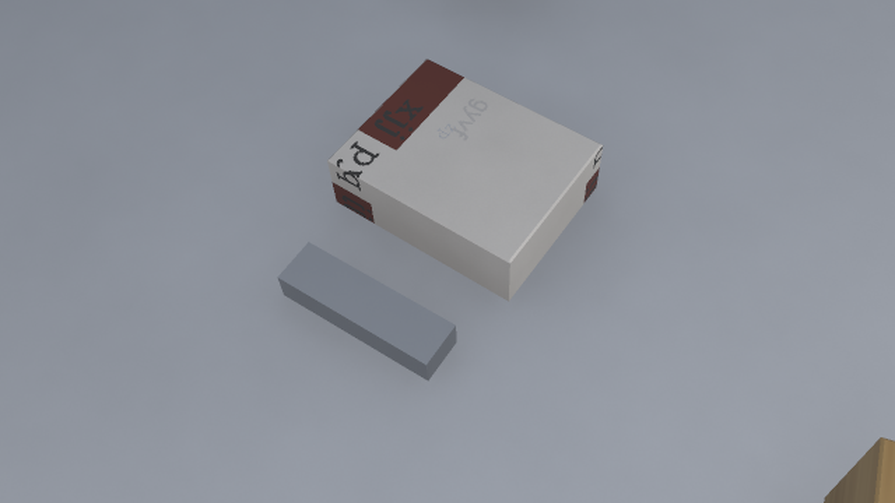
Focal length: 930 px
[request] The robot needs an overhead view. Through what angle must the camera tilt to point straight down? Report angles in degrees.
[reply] 33
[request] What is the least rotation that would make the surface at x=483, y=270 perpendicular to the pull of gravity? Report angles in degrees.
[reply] 90
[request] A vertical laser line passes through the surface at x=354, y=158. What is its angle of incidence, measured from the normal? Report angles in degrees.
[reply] 0
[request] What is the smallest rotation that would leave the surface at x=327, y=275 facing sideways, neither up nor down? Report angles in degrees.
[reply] 90
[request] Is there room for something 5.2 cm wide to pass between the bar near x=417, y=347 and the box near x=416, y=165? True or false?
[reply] False.
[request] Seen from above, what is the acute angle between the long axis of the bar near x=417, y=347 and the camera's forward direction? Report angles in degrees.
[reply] 53
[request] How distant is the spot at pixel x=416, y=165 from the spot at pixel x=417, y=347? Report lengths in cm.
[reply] 6.9
